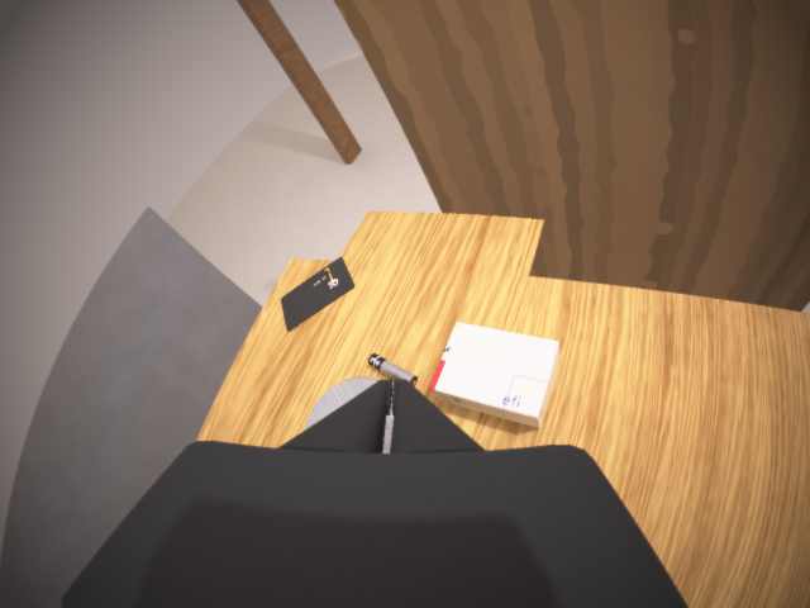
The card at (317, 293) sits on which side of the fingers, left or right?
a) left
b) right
a
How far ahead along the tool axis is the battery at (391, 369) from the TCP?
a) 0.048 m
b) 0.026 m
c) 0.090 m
c
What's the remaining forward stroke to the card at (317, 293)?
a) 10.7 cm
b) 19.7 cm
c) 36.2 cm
b
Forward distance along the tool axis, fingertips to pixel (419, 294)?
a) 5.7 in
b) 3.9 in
a
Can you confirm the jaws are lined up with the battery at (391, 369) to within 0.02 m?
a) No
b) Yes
a
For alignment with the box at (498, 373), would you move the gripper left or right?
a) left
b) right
b
